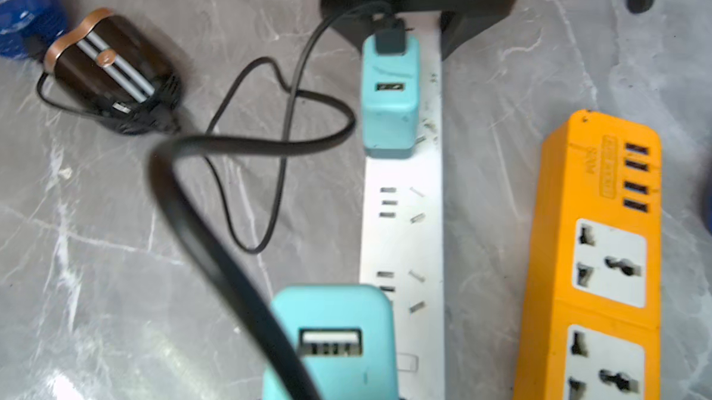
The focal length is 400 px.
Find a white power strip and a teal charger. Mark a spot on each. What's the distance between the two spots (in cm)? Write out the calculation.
White power strip: at (400, 259), depth ≈ 19.8 cm
Teal charger: at (392, 73), depth ≈ 17.7 cm
Difference across the image ≈ 8.0 cm
Depth difference = 19.8 − 17.7 = 2.1 cm
Straight-line distance = √(difference across the image² + depth difference²) = √(8.0² + 2.1²) = 8.3 cm
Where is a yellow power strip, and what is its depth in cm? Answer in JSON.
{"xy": [587, 385], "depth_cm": 17.5}
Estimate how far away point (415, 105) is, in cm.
17.3
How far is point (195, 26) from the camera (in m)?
0.275
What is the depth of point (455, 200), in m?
0.236
